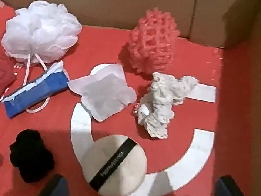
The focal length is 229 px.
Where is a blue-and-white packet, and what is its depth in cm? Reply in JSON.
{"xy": [38, 94], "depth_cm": 21.5}
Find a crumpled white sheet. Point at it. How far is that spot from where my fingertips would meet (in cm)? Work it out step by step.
Where the fingertips would meet: pixel (141, 180), depth ≈ 12.9 cm
Crumpled white sheet: pixel (105, 96), depth ≈ 21.7 cm
Forward = object depth - fingertip depth = 21.7 - 12.9 = 8.8 cm
Right of the fingertips ≈ -3.4 cm
Down from the fingertips ≈ -5.6 cm
Distance = √(forward² + right² + down²) = √(8.8² + (-3.4)² + (-5.6)²) = 11.0 cm
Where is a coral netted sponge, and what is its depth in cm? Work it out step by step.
Pixel: (153, 41)
Edges: (130, 32), (174, 52)
Size in the image = √((174 - 130)² + (52 - 32)²) = 48 px
Physical size ≈ 4.5 cm
Distance = focal length × physical size / size in the image = 229 × 4.5 / 48 = 21.5 cm
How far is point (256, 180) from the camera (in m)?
0.15
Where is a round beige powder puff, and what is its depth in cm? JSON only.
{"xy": [114, 164], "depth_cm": 18.4}
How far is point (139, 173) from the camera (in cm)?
18.3
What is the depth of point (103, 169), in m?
0.18
